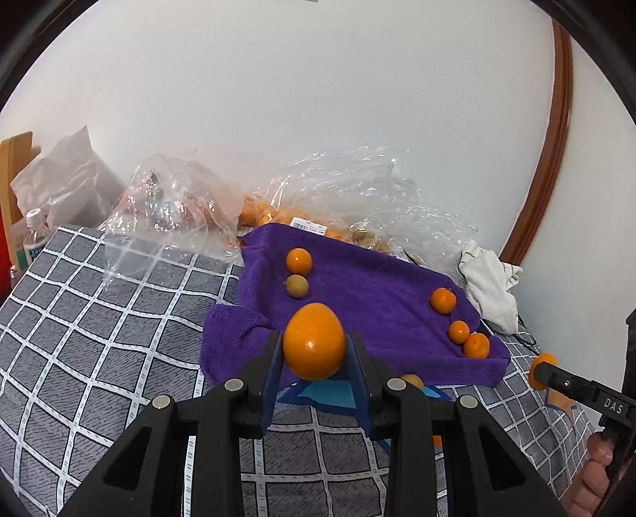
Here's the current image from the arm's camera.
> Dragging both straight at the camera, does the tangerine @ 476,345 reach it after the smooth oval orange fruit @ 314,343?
yes
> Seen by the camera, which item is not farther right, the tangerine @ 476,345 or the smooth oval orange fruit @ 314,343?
the smooth oval orange fruit
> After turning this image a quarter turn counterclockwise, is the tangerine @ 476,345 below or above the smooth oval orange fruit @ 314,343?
above
